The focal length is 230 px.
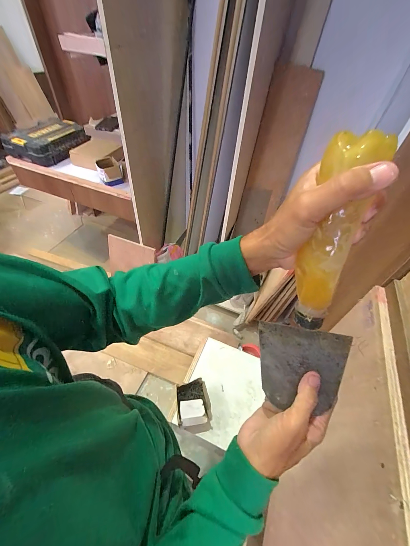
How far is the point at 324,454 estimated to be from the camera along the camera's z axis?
48.7cm

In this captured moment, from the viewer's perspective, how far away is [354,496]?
0.364 meters

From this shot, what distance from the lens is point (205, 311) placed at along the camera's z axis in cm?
167.4

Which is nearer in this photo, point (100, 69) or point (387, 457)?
point (387, 457)

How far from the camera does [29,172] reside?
138.6 centimetres

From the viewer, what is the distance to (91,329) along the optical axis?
1.028 ft

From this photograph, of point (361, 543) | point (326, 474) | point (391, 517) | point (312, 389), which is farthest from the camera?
point (326, 474)

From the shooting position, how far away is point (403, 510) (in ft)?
0.935

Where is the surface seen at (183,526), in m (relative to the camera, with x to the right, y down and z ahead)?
(-0.024, 0.284, 0.260)

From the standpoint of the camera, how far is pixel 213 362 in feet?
3.137

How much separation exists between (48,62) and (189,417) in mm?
1660

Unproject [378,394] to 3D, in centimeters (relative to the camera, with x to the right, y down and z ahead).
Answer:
(29.4, 20.5, 39.4)

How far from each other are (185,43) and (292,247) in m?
1.395

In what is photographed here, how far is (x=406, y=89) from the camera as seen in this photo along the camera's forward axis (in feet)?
3.451

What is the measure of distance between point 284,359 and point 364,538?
292 mm

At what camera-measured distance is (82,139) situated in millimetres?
1528

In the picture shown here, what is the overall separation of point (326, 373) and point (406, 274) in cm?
35.4

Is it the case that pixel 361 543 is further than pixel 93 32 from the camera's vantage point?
No

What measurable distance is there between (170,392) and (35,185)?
4.903ft

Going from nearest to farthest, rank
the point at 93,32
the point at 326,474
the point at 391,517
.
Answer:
the point at 391,517 < the point at 326,474 < the point at 93,32

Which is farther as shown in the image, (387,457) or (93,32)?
(93,32)

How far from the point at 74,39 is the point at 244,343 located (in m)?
1.604

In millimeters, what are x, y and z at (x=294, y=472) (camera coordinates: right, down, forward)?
(228, 509, 593)
